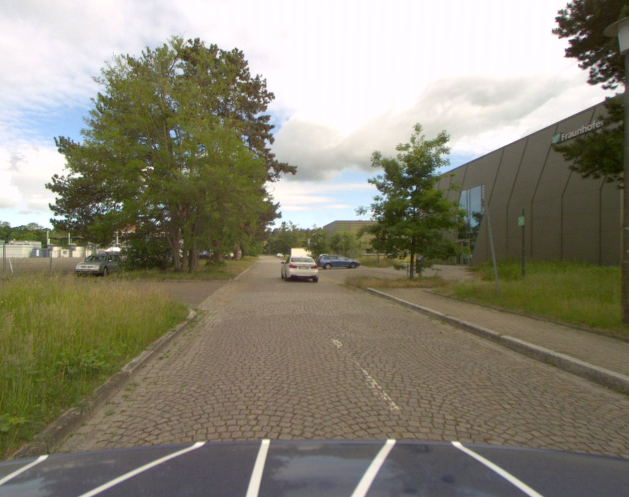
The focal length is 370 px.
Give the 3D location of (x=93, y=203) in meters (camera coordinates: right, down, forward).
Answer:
(-16.04, -3.23, 24.82)

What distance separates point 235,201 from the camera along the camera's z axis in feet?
67.5

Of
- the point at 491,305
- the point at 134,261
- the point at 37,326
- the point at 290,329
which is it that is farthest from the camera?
the point at 134,261

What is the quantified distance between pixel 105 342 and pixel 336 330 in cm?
464

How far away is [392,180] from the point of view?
1856cm

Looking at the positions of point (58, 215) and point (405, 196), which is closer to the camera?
point (405, 196)

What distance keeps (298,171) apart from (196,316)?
86.3ft

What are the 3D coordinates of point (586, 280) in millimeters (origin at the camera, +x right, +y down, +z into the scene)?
(12255, 1514, 18913)

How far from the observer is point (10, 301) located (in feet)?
19.0

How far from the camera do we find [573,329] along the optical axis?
26.2 feet

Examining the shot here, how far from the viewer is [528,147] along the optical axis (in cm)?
2983

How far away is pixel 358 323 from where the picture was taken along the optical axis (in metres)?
8.98

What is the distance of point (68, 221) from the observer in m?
23.9

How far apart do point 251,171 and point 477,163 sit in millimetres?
25006

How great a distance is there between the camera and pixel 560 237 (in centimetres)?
2661

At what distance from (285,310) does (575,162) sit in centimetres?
1011

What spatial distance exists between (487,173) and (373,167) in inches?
761

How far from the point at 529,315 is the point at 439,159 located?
34.1ft

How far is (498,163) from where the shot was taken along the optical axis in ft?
109

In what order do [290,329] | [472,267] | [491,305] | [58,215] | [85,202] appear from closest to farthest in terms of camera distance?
[290,329], [491,305], [85,202], [58,215], [472,267]

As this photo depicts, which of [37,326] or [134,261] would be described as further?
[134,261]

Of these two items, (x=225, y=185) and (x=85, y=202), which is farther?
(x=85, y=202)

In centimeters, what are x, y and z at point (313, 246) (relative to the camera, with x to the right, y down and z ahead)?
(-55, -27, 5005)
